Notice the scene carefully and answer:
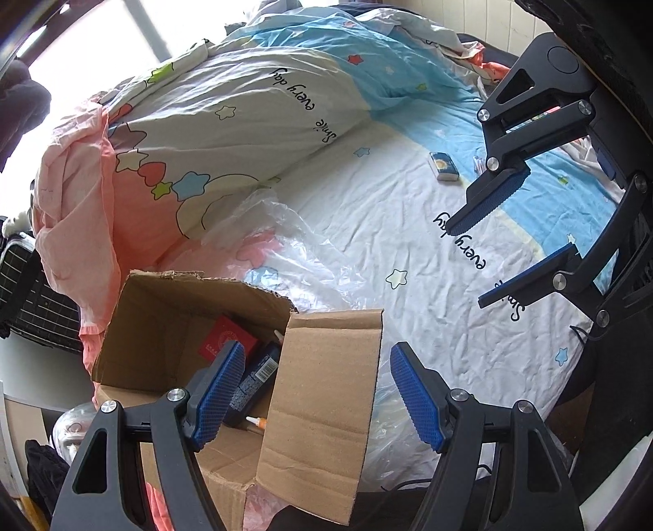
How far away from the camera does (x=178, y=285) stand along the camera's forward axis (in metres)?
0.259

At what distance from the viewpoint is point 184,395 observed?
0.238 ft

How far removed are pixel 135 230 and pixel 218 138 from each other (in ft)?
0.696

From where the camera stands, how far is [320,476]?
120mm

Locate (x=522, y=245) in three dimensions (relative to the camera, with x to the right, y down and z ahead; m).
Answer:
(0.348, -0.057, 0.317)

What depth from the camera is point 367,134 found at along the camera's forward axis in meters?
0.481

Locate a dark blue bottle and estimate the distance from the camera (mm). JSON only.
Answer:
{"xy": [259, 374], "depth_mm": 296}

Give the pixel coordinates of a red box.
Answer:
(227, 341)

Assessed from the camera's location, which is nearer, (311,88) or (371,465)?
(371,465)

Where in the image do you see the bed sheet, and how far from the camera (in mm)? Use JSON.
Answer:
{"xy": [367, 213], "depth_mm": 399}

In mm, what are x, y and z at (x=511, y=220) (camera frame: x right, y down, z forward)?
(346, -104, 338)

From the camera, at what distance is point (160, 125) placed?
0.960 feet

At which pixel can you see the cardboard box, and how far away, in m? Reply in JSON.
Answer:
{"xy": [196, 323], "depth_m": 0.376}

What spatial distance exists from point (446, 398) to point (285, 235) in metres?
0.365

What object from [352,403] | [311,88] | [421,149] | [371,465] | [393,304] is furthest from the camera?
[421,149]

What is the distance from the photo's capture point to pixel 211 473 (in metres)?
0.149

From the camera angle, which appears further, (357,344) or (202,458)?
(202,458)

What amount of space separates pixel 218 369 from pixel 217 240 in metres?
0.354

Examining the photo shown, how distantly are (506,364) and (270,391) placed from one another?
333mm

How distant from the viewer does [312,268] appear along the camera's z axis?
0.362m

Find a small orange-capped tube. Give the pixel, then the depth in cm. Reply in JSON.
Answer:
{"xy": [257, 423], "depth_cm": 28.4}

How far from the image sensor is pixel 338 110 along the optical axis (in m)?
0.419
